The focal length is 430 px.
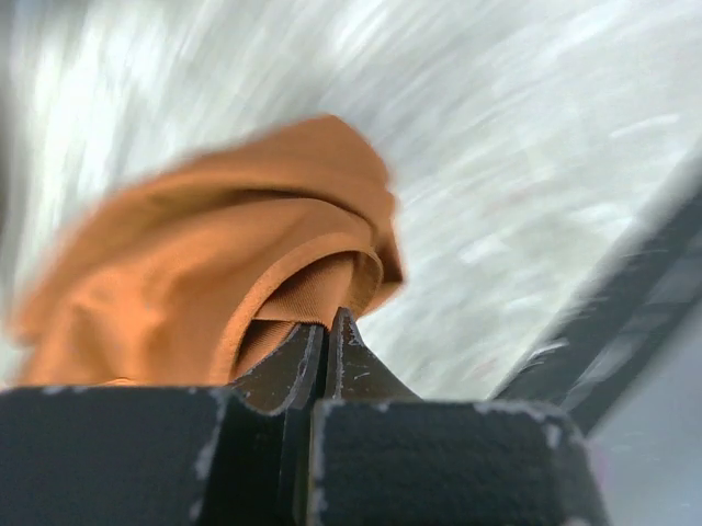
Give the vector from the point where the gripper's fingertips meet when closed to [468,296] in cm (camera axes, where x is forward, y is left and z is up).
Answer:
(26.2, -12.0, -1.2)

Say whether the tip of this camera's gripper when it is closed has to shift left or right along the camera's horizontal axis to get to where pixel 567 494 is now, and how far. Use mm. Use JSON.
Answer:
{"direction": "right", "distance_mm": 21}

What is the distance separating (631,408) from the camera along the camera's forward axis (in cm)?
46.5

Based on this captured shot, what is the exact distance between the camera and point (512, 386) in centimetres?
44.3

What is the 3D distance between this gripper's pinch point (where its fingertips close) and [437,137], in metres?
0.27

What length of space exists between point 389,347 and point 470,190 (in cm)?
16.5

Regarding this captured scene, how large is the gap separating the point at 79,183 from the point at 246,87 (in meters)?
0.16

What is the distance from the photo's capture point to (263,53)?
0.34 m

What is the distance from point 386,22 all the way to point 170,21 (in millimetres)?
167

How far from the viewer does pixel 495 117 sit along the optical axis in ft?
1.21

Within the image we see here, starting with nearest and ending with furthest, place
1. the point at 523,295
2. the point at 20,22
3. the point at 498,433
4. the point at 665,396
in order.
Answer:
the point at 498,433 < the point at 20,22 < the point at 523,295 < the point at 665,396

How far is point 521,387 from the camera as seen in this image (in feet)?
1.46

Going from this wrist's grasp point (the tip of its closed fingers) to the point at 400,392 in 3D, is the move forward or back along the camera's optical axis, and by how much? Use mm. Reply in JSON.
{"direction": "back", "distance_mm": 70}

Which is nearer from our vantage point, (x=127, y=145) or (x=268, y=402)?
(x=268, y=402)

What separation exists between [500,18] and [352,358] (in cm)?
36.1

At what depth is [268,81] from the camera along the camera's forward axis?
34.1 centimetres

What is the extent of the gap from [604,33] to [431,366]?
335 mm

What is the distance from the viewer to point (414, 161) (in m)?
0.37

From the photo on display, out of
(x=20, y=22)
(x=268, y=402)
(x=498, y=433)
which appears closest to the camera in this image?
(x=498, y=433)

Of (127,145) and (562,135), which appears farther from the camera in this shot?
(562,135)

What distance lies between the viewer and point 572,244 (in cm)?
41.0

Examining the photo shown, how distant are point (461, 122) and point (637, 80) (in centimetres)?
16.5

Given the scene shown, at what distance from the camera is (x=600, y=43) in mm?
364

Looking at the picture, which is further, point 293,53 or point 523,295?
point 523,295

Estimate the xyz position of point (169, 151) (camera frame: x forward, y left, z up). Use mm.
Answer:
(346, 146, 92)

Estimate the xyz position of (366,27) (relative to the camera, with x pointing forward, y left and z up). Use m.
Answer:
(0.339, -0.014, 0.190)

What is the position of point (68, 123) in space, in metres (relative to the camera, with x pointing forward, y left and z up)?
(0.332, 0.220, 0.112)
